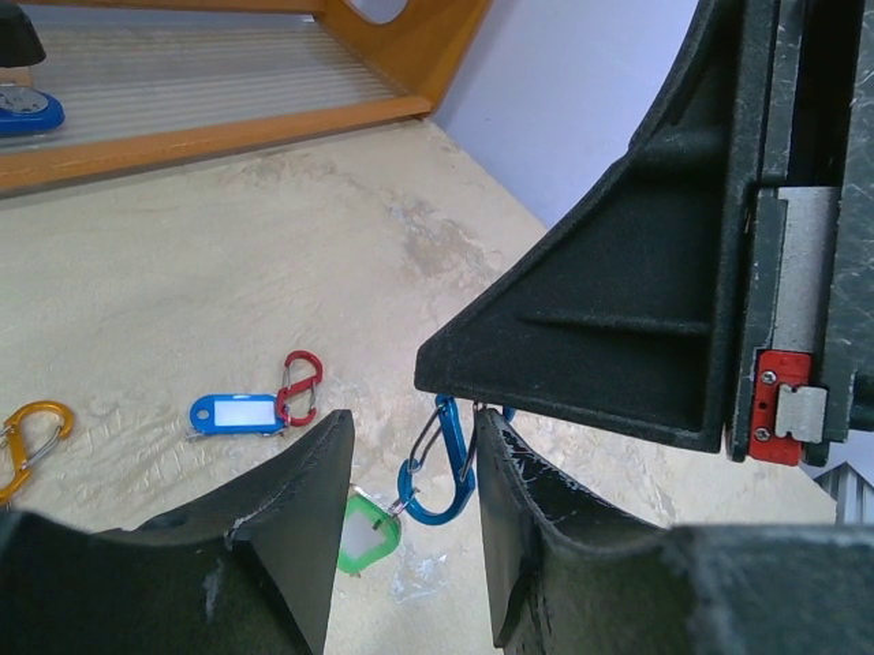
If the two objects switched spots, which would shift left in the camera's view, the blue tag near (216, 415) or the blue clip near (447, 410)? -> the blue clip
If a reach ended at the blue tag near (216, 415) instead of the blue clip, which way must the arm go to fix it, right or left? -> right
